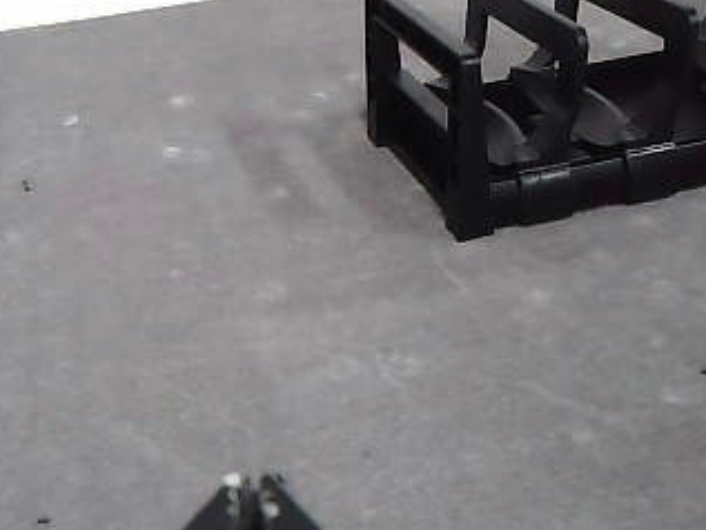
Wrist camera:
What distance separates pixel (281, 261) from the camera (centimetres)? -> About 42.9 cm
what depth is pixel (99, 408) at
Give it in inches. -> About 13.6 in
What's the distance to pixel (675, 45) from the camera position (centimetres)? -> About 47.1 cm
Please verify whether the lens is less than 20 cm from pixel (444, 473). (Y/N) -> N
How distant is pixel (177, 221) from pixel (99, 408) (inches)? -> About 5.4 in
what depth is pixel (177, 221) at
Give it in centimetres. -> About 46.4 cm
